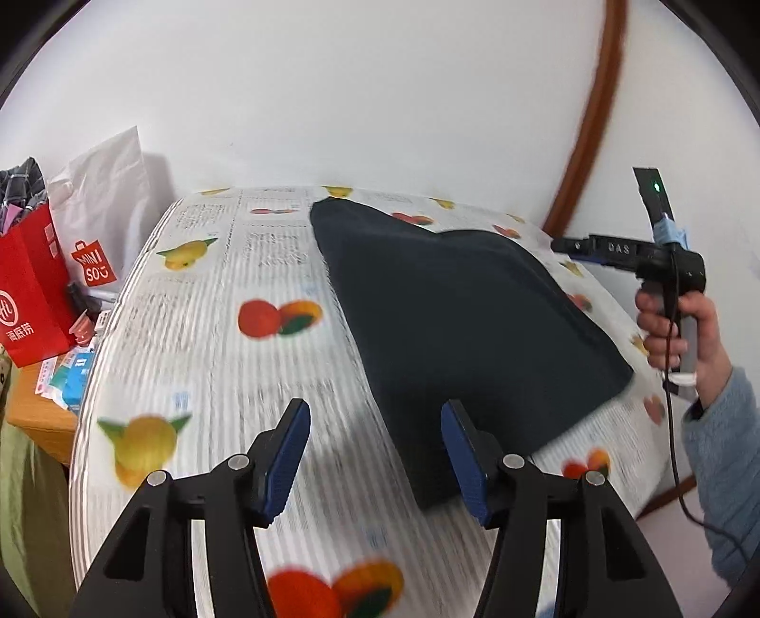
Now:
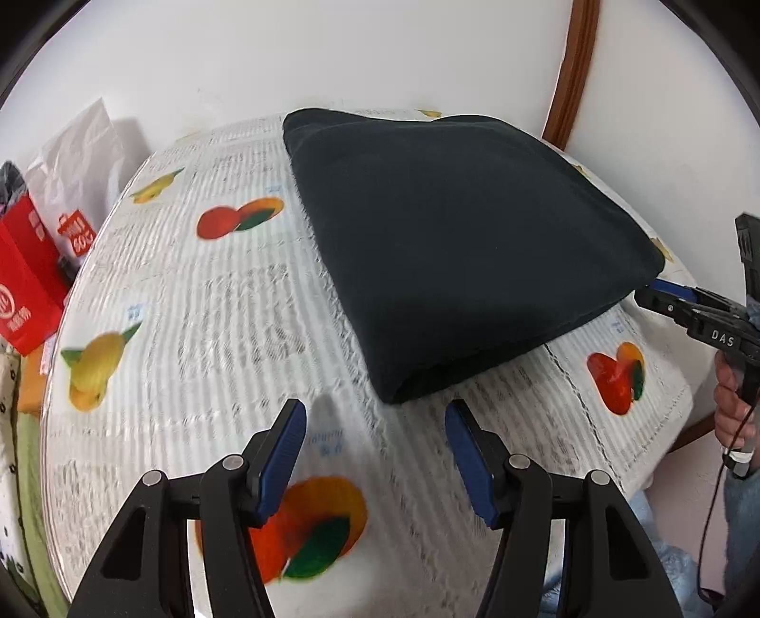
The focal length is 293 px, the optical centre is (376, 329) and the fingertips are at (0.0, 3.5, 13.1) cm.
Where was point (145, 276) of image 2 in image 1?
[188, 363]
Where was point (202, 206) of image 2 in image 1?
[240, 293]
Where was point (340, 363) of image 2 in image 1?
[384, 479]
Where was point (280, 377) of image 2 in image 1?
[337, 486]
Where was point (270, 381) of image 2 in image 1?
[328, 488]
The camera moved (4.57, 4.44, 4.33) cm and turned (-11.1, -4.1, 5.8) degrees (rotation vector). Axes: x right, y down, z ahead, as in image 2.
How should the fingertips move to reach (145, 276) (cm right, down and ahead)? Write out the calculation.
Match in image 1: (188, 363)
Lens distortion: too large to triangulate
Depth: about 17.9 cm
Right of the camera: about -18.6 cm
Down from the camera: about -4.3 cm
Offset = (right, down, depth) - fingertips = (-18.6, -4.3, 17.9) - (0.0, 3.5, 13.1) = (-18.6, -7.8, 4.8) cm
Is that point where the fingertips would close? no
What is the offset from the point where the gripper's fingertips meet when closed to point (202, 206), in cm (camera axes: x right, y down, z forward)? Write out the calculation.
Match in image 1: (240, 293)
Lens distortion: too large to triangulate
Depth: about 23.4 cm
Right of the camera: about -17.2 cm
Down from the camera: about -12.2 cm
Offset = (right, down, depth) - fingertips = (-17.2, -12.2, 23.4) - (0.0, 3.5, 13.1) = (-17.2, -15.7, 10.3) cm
Is that point where the fingertips would close? no
